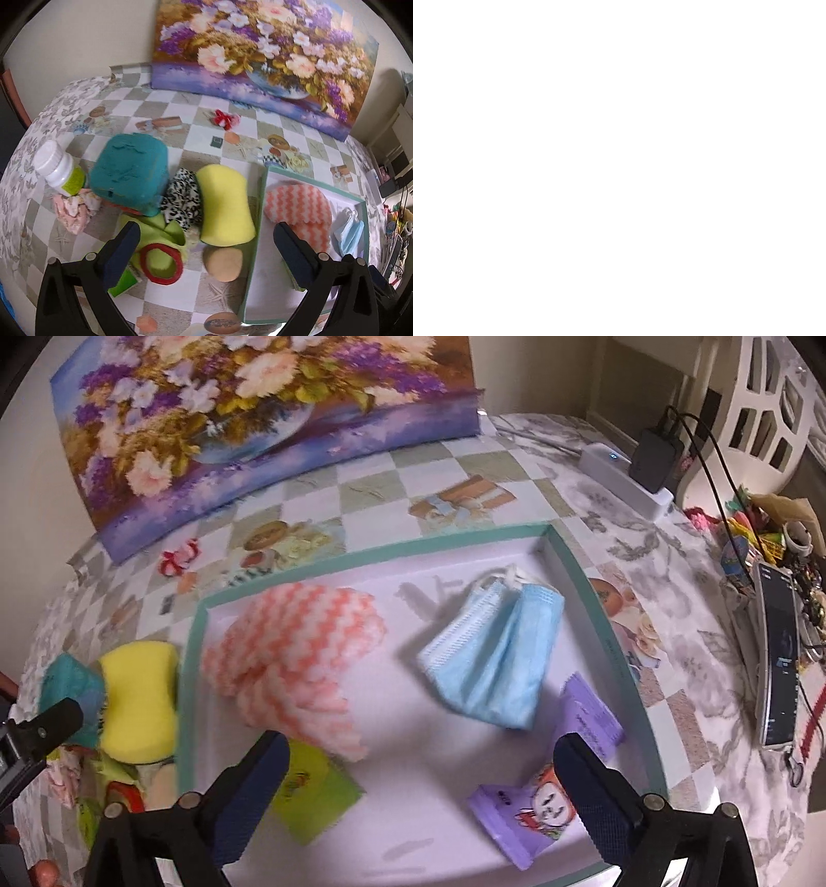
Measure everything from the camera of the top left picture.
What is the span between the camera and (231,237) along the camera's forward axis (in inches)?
6.29

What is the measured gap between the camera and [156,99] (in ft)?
1.089

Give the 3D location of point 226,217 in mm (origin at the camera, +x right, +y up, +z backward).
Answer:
(22, -43, -165)

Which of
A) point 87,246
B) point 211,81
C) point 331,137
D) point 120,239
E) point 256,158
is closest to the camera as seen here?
point 120,239

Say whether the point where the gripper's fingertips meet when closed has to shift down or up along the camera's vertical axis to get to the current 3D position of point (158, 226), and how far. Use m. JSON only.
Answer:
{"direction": "down", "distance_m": 0.027}

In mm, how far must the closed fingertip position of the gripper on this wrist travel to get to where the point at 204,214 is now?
46

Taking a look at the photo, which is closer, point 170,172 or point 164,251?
point 164,251

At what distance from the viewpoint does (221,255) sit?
18.0 cm

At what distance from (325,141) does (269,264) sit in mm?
355

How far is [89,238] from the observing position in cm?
17.9

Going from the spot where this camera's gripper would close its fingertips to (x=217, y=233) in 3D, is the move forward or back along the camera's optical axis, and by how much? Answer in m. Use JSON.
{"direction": "forward", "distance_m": 0.023}

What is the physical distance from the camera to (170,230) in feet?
0.591

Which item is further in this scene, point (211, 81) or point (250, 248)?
point (211, 81)

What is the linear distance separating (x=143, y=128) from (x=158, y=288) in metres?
0.280

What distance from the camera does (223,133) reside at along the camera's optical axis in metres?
0.295

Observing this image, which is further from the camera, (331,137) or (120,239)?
(331,137)

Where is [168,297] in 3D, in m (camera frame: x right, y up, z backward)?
(-0.049, -0.156, -0.160)

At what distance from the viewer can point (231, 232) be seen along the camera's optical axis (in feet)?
0.531

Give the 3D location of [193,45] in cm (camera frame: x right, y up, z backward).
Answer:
(-2.8, 29.9, -26.7)

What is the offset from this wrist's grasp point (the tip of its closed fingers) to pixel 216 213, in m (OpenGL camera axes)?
(0.012, -0.003, -0.033)

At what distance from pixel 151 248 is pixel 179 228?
0.151ft

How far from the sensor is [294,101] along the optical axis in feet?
1.049

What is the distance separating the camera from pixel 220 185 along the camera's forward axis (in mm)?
179

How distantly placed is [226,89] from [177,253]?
0.354m

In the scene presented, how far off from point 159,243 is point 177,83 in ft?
1.161

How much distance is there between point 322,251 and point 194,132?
0.295 meters

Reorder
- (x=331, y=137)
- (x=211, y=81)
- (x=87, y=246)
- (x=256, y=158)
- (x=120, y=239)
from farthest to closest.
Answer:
(x=331, y=137), (x=211, y=81), (x=256, y=158), (x=87, y=246), (x=120, y=239)
